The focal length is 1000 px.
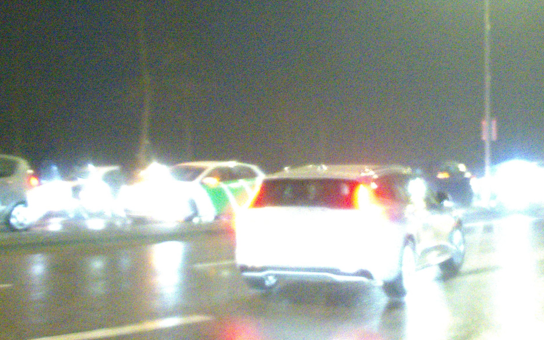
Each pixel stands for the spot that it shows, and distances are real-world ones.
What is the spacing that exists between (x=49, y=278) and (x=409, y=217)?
15.1 feet

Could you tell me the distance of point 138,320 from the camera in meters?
9.37

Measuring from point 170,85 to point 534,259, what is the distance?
88.3ft

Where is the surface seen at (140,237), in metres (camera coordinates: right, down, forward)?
(-2.34, 1.20, 17.74)

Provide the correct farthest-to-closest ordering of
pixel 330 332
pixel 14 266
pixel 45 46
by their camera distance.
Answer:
pixel 45 46, pixel 14 266, pixel 330 332

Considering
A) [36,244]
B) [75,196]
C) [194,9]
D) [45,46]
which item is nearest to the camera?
[36,244]

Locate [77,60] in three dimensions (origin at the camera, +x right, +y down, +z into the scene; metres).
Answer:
(-9.10, -5.10, 46.69)

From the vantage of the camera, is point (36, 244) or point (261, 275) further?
point (36, 244)

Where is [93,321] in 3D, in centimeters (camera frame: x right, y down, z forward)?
(-161, 136, 901)

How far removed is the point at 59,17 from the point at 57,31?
32.6 inches

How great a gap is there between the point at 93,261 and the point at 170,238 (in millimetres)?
3783

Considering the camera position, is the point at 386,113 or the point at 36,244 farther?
the point at 386,113

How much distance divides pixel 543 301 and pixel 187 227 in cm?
963

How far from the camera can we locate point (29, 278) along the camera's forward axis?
485 inches

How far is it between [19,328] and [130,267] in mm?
4786

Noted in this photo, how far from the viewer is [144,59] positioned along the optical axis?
127 feet

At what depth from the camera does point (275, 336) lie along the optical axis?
28.2 ft

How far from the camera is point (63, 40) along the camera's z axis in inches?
1870

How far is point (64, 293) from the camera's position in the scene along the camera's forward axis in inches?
434

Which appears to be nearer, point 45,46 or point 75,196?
point 75,196

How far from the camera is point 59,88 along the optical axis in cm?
4619

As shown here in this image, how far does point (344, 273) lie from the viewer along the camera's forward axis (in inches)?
380

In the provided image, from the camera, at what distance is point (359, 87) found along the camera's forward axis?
5870 centimetres
